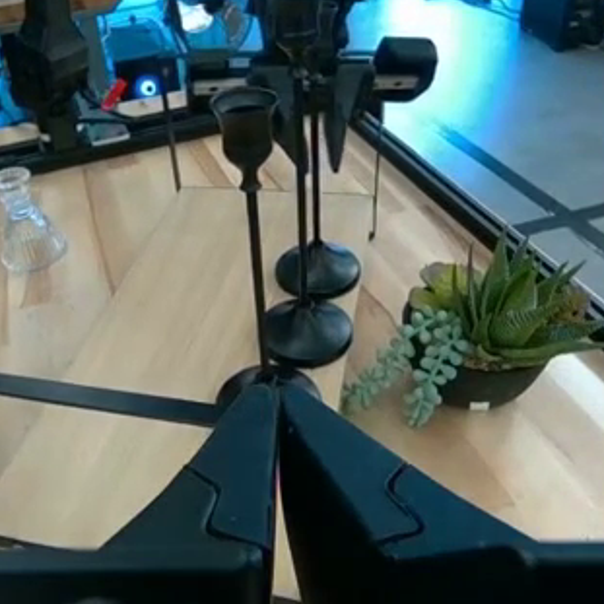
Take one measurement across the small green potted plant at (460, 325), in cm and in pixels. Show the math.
True size: about 10.6 cm
Opposite edges: (440, 263), (488, 407)
Size in pixels = sqrt((488 - 440)^2 + (407 - 263)^2) = 152 px
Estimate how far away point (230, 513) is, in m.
0.064
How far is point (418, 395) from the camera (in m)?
0.428
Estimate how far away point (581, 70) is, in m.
2.983
